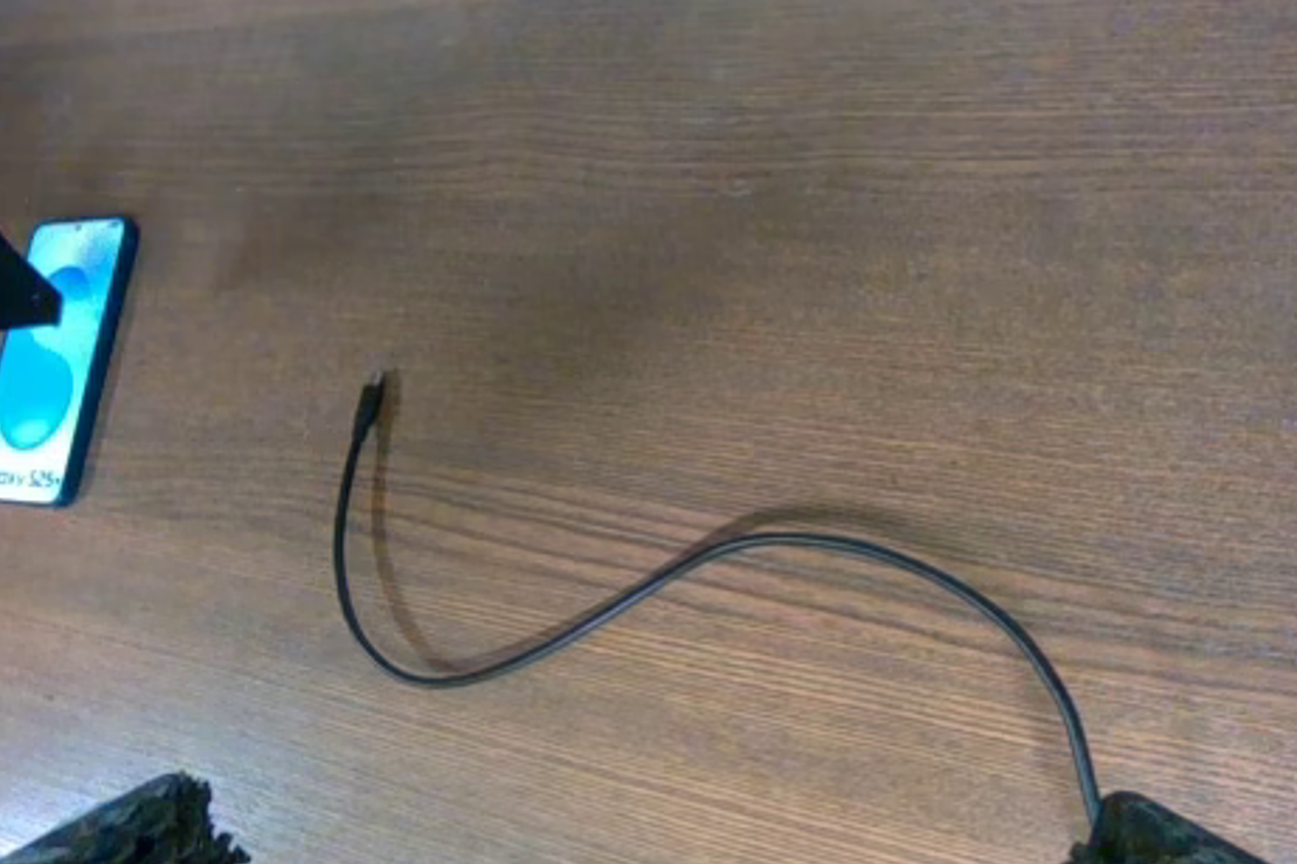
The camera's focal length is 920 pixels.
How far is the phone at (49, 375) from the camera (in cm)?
50.9
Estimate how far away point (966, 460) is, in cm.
32.9
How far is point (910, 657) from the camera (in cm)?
32.0
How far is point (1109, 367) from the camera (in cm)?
32.1
